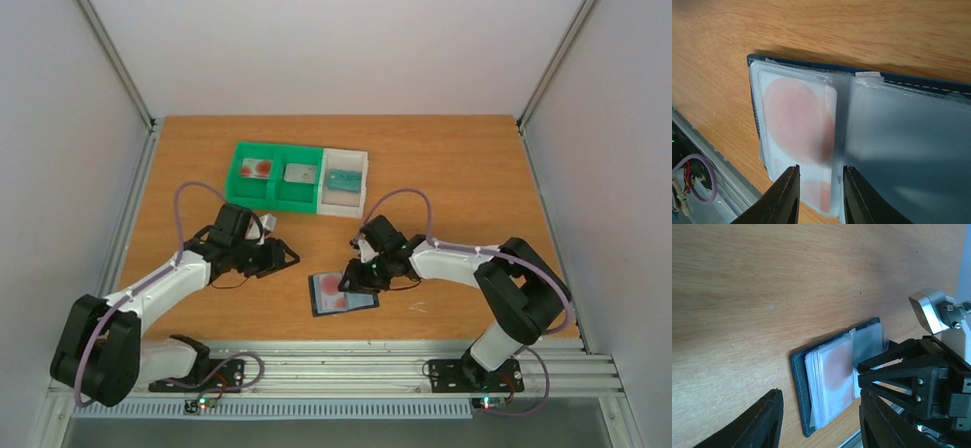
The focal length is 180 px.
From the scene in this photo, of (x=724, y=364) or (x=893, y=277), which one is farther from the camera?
(x=893, y=277)

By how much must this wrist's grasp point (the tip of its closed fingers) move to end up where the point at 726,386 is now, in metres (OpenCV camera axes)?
(-0.073, 0.006, 0.045)

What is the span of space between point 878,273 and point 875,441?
23.1cm

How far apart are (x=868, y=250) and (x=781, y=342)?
167 millimetres

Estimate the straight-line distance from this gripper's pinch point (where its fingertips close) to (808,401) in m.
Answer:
0.108

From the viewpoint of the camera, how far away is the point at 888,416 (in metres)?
0.065

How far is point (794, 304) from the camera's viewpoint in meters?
0.172

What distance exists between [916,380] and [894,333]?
0.148 metres

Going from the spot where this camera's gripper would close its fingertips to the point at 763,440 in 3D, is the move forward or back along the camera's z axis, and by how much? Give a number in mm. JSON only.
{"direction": "back", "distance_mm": 21}

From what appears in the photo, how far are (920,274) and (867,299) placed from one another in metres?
0.187

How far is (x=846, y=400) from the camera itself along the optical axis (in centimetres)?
23.2

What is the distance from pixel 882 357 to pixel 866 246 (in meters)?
0.142

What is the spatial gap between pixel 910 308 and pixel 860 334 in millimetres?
176

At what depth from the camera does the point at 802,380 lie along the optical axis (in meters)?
0.184

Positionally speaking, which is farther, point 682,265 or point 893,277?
point 893,277

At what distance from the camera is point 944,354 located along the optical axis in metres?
0.187

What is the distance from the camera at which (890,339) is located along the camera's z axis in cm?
31.6

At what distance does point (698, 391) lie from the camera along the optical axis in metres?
0.128

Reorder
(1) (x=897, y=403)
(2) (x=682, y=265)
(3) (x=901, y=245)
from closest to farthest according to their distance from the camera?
(2) (x=682, y=265) → (1) (x=897, y=403) → (3) (x=901, y=245)

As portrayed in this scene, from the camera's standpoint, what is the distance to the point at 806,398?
0.192 m

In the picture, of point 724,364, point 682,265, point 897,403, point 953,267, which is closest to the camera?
point 682,265

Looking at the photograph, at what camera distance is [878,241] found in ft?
0.806

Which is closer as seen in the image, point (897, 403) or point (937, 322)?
point (937, 322)

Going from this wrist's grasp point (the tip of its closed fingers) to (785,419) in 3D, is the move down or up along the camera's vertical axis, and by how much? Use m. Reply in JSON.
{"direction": "down", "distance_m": 0.053}

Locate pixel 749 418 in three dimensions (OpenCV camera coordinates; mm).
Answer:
(-25, 30, 64)

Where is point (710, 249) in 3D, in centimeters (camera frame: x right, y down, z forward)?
(-7.3, -5.6, 12.0)

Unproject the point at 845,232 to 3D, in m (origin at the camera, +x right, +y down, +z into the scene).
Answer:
(0.028, -0.113, 0.202)
